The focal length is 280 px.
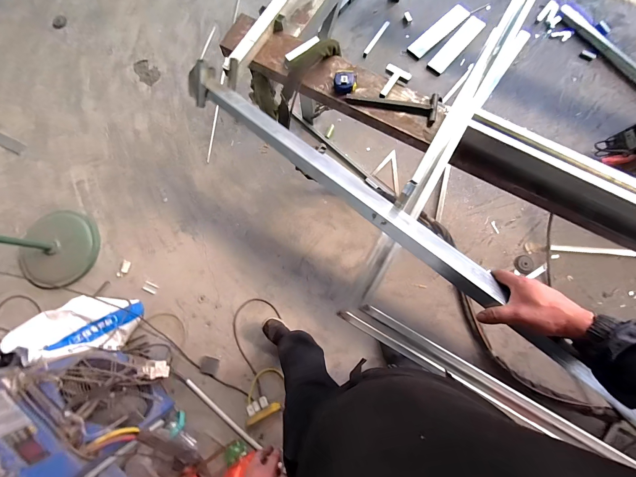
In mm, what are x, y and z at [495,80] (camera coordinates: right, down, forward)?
(1001, -891, 1560)

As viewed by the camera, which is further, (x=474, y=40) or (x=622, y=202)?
(x=474, y=40)

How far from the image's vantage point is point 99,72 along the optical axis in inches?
67.63

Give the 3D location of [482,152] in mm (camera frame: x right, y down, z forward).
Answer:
(473, -249, 794)

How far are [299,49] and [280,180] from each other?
28.80 inches

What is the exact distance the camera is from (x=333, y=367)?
1295 millimetres

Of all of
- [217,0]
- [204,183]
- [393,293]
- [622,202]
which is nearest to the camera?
[622,202]

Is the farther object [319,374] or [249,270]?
[249,270]

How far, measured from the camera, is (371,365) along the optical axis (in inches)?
48.59

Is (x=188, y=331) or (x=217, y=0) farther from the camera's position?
(x=217, y=0)

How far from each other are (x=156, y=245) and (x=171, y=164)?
46.5cm

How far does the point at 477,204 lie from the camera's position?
148.4cm

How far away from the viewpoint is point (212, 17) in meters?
1.715

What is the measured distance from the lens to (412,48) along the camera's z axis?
5.442ft

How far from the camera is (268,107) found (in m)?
1.045

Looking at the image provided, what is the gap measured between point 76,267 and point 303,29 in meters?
1.520

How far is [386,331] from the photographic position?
63.8cm

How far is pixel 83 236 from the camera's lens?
1.419m

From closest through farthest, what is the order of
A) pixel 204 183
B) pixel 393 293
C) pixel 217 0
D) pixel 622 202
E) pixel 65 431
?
pixel 622 202 → pixel 65 431 → pixel 393 293 → pixel 204 183 → pixel 217 0

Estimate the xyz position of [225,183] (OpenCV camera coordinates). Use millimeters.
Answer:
(-514, -306, 1533)

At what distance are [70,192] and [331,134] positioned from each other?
148.5 centimetres

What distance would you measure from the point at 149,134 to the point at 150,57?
1.778 ft

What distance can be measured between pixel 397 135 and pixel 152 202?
133.9cm
